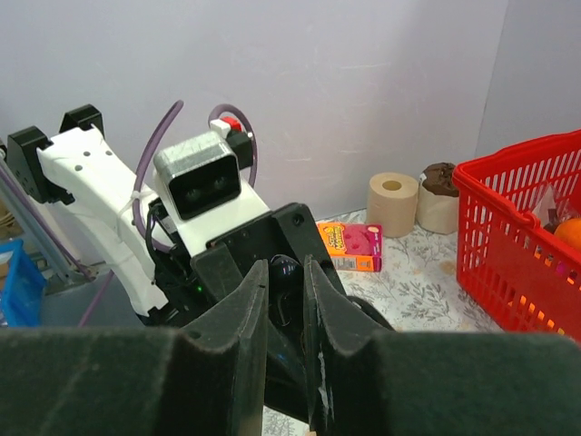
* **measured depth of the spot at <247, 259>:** 22 cm
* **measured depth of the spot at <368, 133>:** 83 cm
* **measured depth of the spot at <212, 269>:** 19 cm
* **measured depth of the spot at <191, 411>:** 4 cm
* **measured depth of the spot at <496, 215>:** 49 cm
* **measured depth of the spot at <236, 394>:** 6 cm
